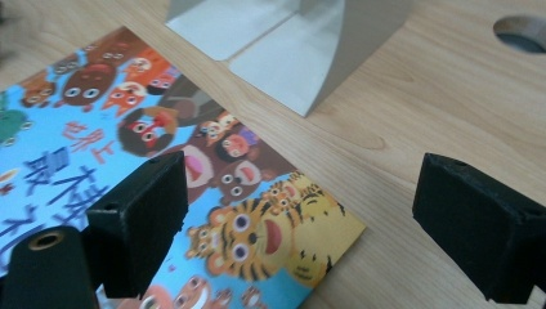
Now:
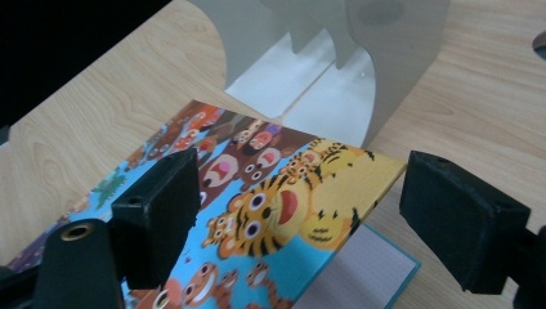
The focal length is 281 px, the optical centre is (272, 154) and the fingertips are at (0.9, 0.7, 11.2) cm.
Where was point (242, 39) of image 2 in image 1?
out of view
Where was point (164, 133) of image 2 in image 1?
[82, 63]
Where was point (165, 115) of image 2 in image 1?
[84, 40]
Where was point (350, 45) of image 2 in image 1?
out of view
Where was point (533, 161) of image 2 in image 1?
[484, 136]
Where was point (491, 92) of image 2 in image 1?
[452, 65]
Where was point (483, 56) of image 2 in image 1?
[447, 30]
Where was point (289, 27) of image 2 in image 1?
out of view
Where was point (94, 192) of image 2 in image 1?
out of view
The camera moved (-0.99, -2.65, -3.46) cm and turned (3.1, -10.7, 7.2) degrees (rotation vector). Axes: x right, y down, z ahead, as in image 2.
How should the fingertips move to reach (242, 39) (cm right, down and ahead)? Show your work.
Same point in image 1: out of view, so can't triangulate
Estimated depth ≈ 30.8 cm
Right of the camera = (x − centre x) × depth / focal length = (242 − 272) × 30.8 / 281 = -3.3 cm
Down from the camera = (y − centre y) × depth / focal length = (39 − 154) × 30.8 / 281 = -12.6 cm
Offset = (right, down, depth) − fingertips = (-3.3, -12.6, 30.8) − (0.9, 0.7, 11.2) = (-4.2, -13.3, 19.6) cm
Would the fingertips close on that exact spot? no
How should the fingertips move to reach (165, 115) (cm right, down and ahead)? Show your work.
Same point in image 1: (84, 40)
Lens distortion: small
Without the rotation = (84, 40) rotated by (-3.1, 10.7, -7.2) degrees = (145, 86)
Shift in y = 86 − 115 = -29 px
Pixels from centre = 86 − 154 = -68 px
Depth = (focal length × move down − pixels from centre × move ahead) / shift = (281 × (-2.65) − (-68) × (-3.46)) / (-29) = (-744.65 − 235.28) / (-29) = -979.93 / (-29) = 33.8 cm
Right of the camera = (x − centre x) × depth / focal length = (165 − 272) × 33.8 / 281 = -12.9 cm
Down from the camera = (y − centre y) × depth / focal length = (115 − 154) × 33.8 / 281 = -4.7 cm
Offset = (right, down, depth) − fingertips = (-12.9, -4.7, 33.8) − (0.9, 0.7, 11.2) = (-13.8, -5.4, 22.6) cm
Would the fingertips close on that exact spot? no
